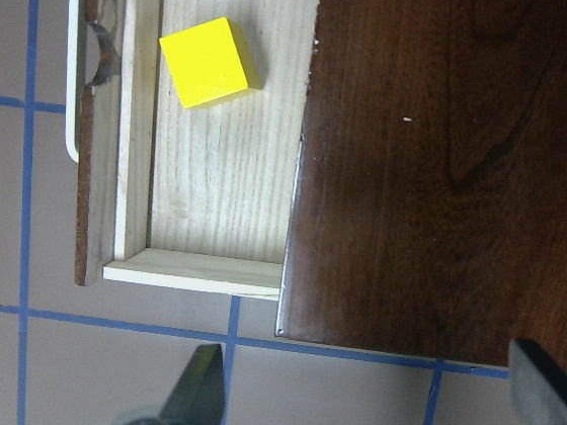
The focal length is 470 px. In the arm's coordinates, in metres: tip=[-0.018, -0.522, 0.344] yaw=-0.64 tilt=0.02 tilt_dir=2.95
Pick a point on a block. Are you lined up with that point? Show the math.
Block: at (208, 58)
Where the gripper would land: (351, 248)
Offset right in the image ≈ -0.095 m
Offset up in the image ≈ 0.125 m
Image right, in the arm's axes = (cos(yaw), sin(yaw)) = (cos(-0.64), sin(-0.64)) = (0.802, -0.597)
Image up, in the arm's axes = (-sin(yaw), cos(yaw)) = (0.597, 0.802)
Move = offset right × image right + offset up × image up = -0.095 × (0.802, -0.597) + 0.125 × (0.597, 0.802) = (-0.002, 0.157) m
Goal = tip + move = (-0.018, -0.522) + (-0.002, 0.157) = (-0.020, -0.365) m
Length of the move = √((-0.002)² + 0.157²) = 0.157 m
Lined up (within 0.02 m)? 0.157 ≥ 0.02, so no
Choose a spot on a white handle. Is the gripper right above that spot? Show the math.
White handle: at (75, 15)
Where the gripper would land: (351, 248)
Offset right in the image ≈ -0.195 m
Offset up in the image ≈ 0.161 m
Image right, in the arm's axes = (cos(yaw), sin(yaw)) = (cos(-0.64), sin(-0.64)) = (0.802, -0.597)
Image up, in the arm's axes = (-sin(yaw), cos(yaw)) = (0.597, 0.802)
Move = offset right × image right + offset up × image up = -0.195 × (0.802, -0.597) + 0.161 × (0.597, 0.802) = (-0.060, 0.246) m
Goal = tip + move = (-0.018, -0.522) + (-0.060, 0.246) = (-0.078, -0.276) m
Length of the move = √((-0.060)² + 0.246²) = 0.253 m
Lined up (within 0.02 m)? 0.253 ≥ 0.02, so no
